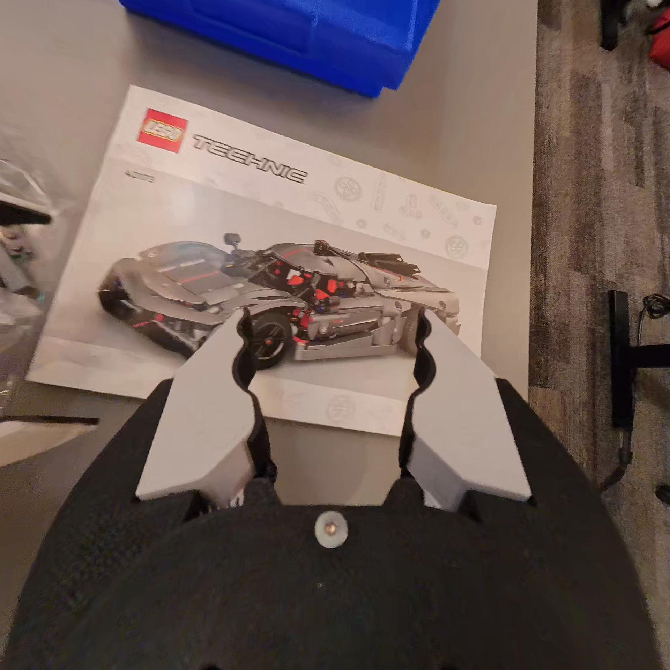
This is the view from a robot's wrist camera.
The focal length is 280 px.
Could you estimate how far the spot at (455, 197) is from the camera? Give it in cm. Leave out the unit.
23.1
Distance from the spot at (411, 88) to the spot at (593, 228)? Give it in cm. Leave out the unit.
146.7
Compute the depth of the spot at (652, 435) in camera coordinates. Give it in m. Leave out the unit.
1.170
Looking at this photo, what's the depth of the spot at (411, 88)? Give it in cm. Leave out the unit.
23.7
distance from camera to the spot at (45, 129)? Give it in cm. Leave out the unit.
17.2
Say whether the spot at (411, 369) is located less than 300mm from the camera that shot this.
Yes
